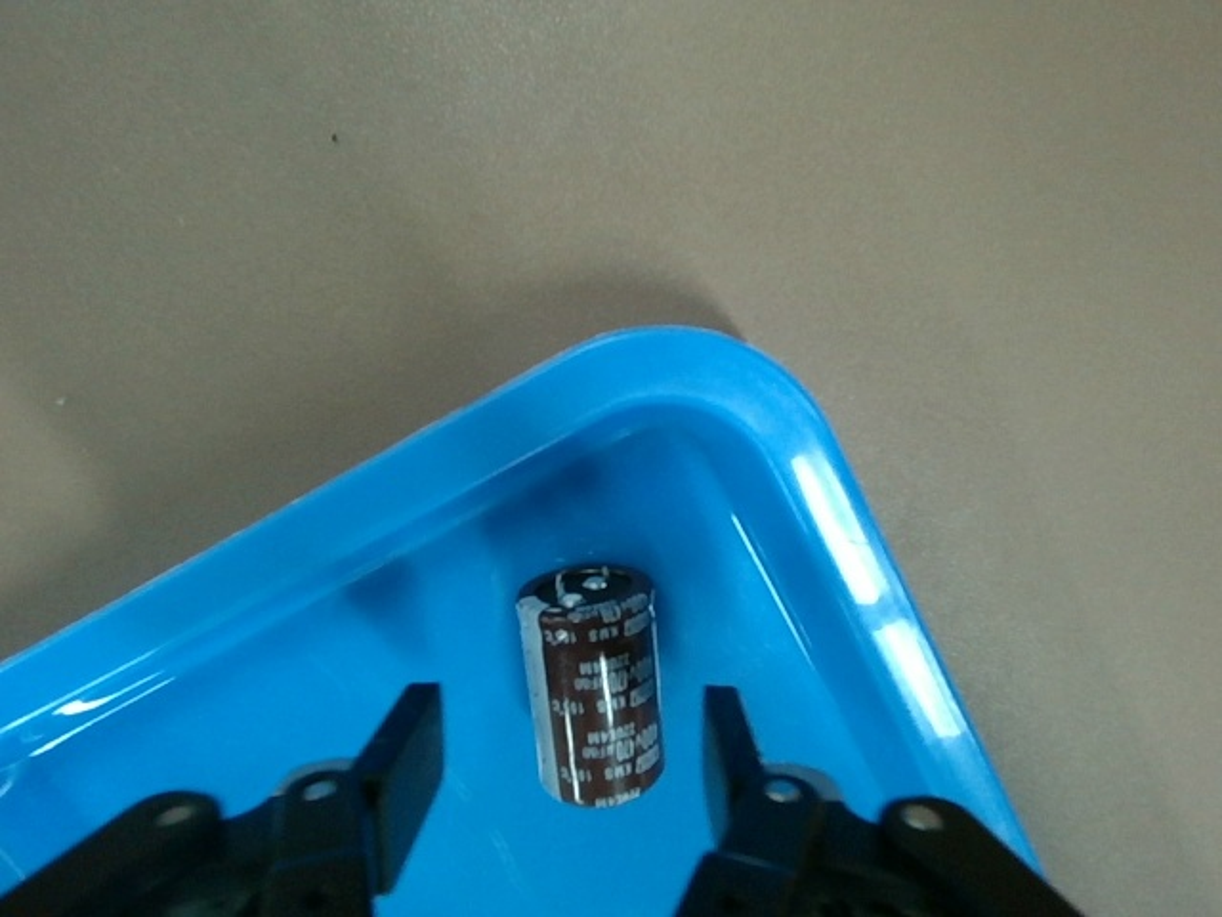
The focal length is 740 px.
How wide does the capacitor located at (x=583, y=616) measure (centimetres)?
approximately 2.8 cm
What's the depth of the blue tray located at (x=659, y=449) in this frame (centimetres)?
approximately 17.0 cm
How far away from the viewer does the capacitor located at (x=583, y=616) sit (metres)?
approximately 0.151 m
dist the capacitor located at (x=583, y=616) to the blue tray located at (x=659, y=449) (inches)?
approximately 1.7 in
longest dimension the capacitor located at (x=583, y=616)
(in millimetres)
approximately 52 mm
